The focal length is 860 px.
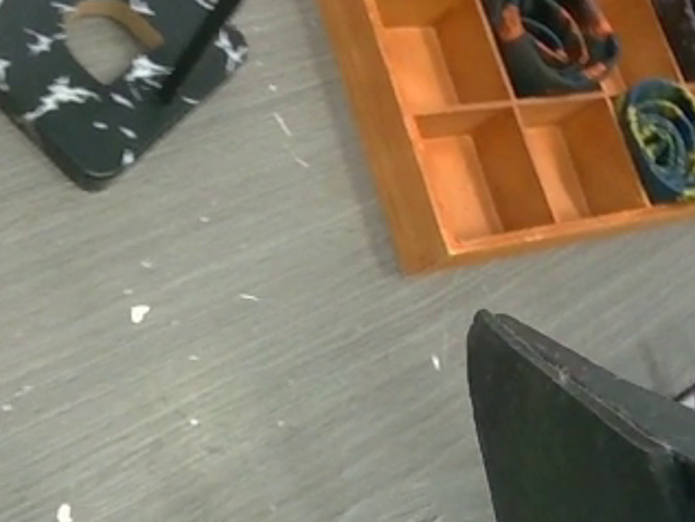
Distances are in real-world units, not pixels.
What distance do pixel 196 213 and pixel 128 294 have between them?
6.3 centimetres

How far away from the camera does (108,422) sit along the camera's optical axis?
0.42 meters

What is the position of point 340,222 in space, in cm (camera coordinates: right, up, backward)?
(-0.5, 2.3, -52.3)

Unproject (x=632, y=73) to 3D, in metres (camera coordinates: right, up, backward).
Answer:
(0.209, 0.139, -0.661)

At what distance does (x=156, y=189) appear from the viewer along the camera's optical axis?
0.47m

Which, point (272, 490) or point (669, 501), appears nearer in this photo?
point (669, 501)

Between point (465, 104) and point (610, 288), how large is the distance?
0.18 metres

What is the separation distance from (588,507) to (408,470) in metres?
0.40

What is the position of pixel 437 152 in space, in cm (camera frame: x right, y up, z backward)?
(5.7, 7.1, -57.1)

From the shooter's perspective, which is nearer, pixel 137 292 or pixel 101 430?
pixel 101 430

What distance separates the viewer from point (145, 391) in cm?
43.1

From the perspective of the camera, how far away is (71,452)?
40.4 cm

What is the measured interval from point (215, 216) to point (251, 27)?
133mm

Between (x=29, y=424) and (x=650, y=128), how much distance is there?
0.46 m

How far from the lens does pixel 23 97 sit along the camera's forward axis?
42.4 centimetres

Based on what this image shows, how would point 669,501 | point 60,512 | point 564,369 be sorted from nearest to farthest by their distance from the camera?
point 669,501 → point 564,369 → point 60,512

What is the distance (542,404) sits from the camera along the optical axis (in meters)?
0.12

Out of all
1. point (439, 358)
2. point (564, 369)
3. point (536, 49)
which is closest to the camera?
point (564, 369)

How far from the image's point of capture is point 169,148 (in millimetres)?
479

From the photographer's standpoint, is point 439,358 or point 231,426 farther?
point 439,358

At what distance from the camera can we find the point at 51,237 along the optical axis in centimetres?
43.0

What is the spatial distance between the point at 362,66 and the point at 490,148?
0.343 feet

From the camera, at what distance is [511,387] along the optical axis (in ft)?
0.43
